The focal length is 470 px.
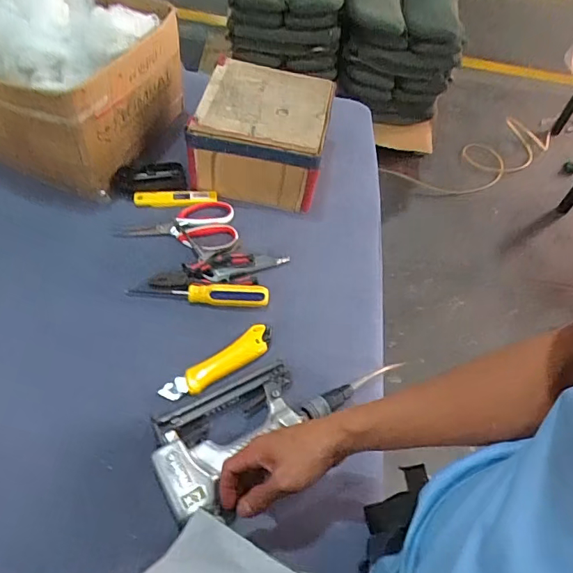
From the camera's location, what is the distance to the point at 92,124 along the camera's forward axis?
0.680 meters

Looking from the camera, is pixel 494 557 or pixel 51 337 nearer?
pixel 494 557

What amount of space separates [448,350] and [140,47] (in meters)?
1.266

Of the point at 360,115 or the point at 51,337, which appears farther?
the point at 360,115

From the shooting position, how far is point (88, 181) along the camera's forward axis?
732 millimetres

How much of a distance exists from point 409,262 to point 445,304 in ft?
0.657

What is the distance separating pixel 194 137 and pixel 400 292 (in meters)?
1.122

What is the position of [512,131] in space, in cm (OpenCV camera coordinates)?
(106.4, -73.0, 221.1)

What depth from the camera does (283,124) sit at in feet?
2.421

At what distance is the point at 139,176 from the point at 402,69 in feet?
4.575

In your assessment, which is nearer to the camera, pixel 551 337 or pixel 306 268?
pixel 551 337

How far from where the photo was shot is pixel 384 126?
1.969m

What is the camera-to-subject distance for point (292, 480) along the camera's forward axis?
0.440 m

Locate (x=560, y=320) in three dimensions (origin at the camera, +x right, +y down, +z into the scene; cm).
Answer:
(94.4, 11.8, 162.5)

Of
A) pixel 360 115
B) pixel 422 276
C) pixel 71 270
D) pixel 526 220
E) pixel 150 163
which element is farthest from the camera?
pixel 526 220

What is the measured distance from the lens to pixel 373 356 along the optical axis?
0.684m

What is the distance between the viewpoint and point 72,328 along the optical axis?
0.631 metres

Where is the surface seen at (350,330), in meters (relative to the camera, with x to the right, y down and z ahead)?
(0.097, 0.066, 0.709)

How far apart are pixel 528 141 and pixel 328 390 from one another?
6.830 feet

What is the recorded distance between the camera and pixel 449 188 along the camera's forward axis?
198.3 cm

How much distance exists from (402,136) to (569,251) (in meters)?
0.848

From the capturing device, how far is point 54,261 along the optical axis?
679 mm

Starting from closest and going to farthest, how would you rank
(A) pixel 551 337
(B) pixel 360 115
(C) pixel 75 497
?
(A) pixel 551 337 → (C) pixel 75 497 → (B) pixel 360 115
